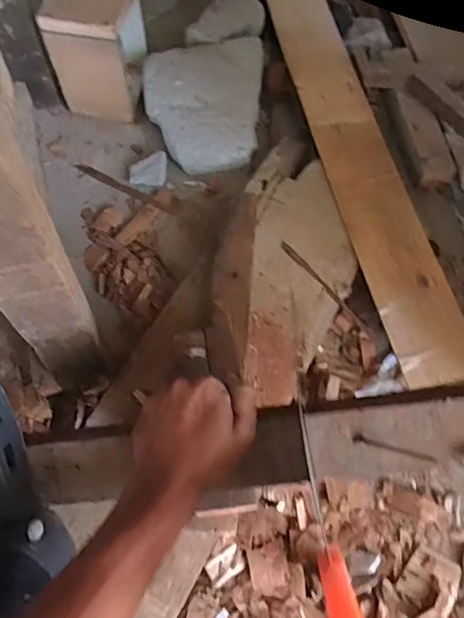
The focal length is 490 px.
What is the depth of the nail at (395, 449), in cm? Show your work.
Edges: (353, 436), (437, 459)
Physical size: about 6.8 cm
Size in pixels = sqrt((437 - 353)^2 + (459 - 436)^2) = 87 px
Depth = focal length * physical size / size in pixels = 490 * 6.8 / 87 = 38.3 cm
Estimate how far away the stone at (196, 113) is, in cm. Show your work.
Edges: (201, 44), (201, 175)
Physical size: about 19.9 cm
Size in pixels = 175 - 44 = 131 px
Depth = focal length * physical size / size in pixels = 490 * 19.9 / 131 = 74.4 cm
